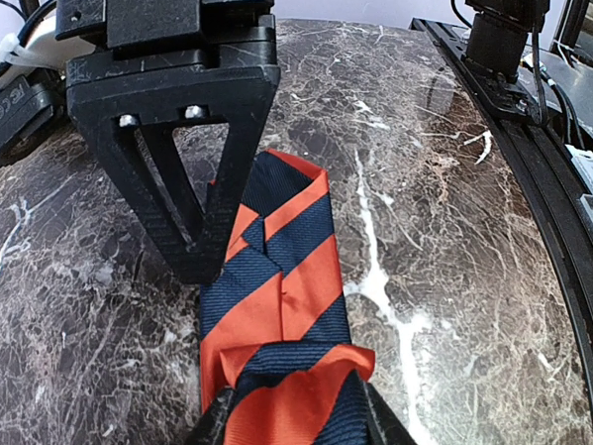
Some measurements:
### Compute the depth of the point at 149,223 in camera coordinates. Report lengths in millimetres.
I'd estimate 108 millimetres.

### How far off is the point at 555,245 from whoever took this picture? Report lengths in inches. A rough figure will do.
It's about 7 inches away.

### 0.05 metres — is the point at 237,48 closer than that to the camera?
No

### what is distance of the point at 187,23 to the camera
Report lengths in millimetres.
Looks like 74 millimetres.

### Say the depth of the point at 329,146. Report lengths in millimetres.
It's roughly 220 millimetres from the lens.

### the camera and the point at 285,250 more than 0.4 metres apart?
No

